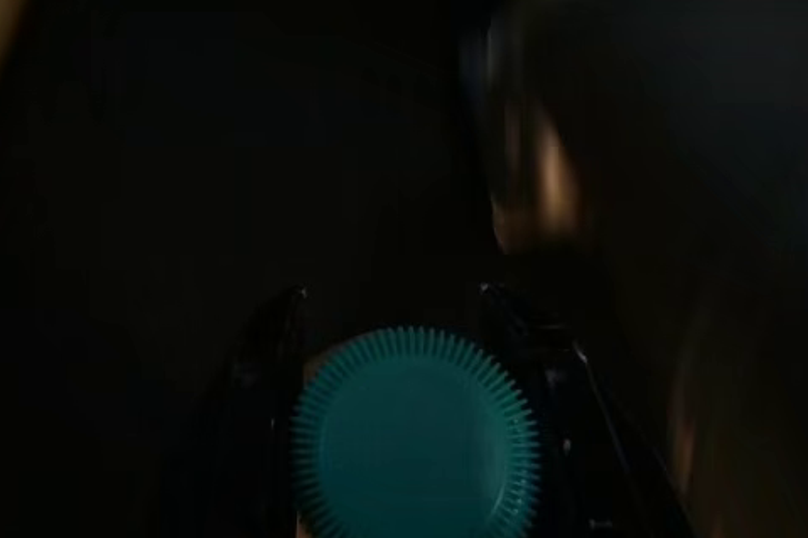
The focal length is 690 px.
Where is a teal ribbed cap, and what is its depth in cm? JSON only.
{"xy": [414, 459], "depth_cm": 7.6}
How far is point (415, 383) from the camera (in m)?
0.080
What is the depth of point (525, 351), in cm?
8.7
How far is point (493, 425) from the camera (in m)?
0.077
